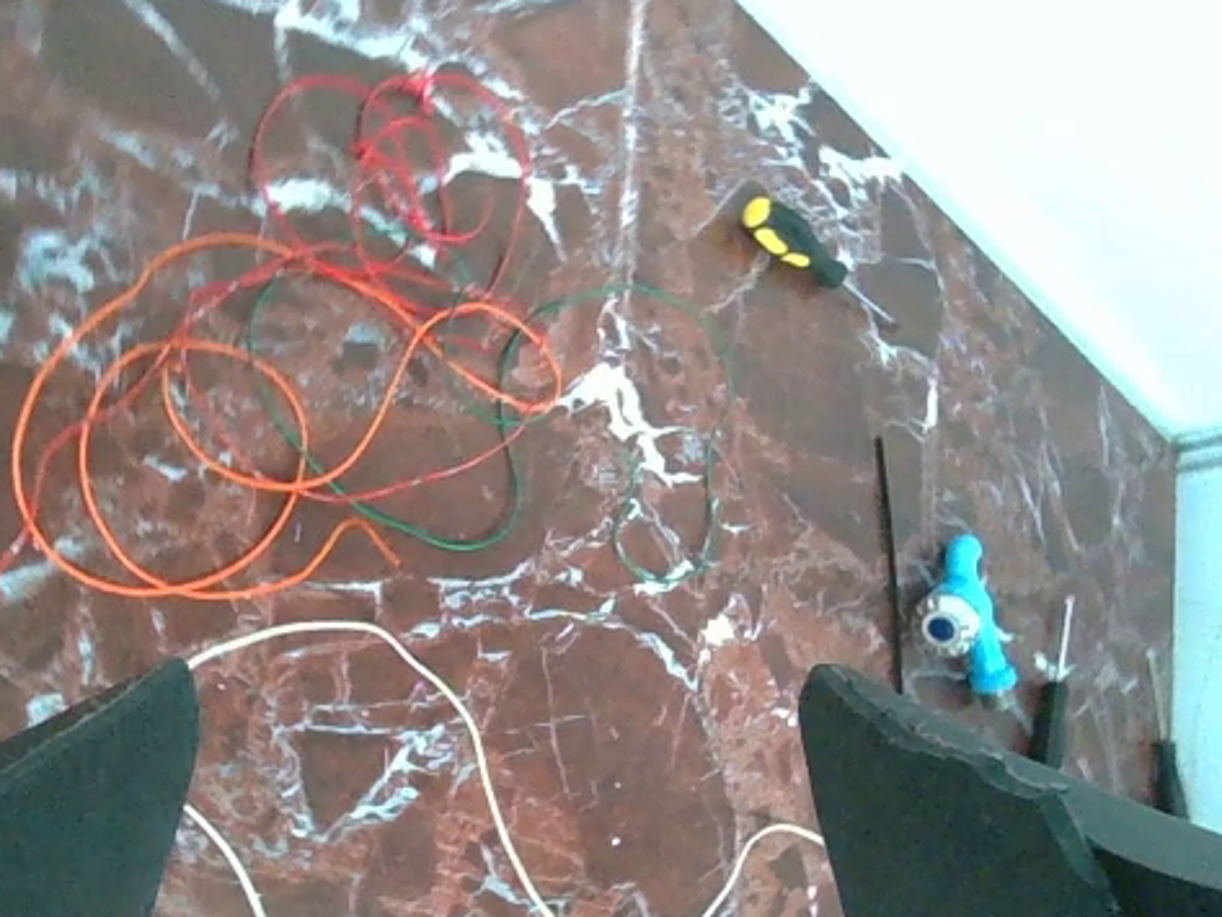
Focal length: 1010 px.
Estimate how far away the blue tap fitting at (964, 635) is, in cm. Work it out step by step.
Actual size ≈ 8.2 cm
Edges: (945, 566), (980, 693)
Apparent size = √((980 - 945)² + (693 - 566)²) = 132 px
Distance from the camera = focal length · actual size / apparent size = 1010 · 8.2 / 132 = 62.7 cm
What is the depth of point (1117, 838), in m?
0.08
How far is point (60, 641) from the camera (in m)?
0.33
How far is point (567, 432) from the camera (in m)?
0.47
